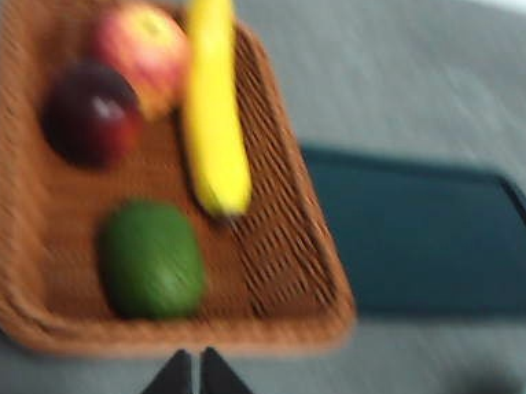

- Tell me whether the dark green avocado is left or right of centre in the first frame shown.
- Left
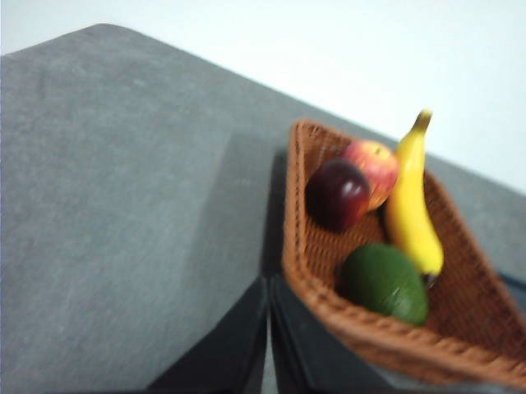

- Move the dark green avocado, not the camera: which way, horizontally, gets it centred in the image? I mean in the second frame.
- Left
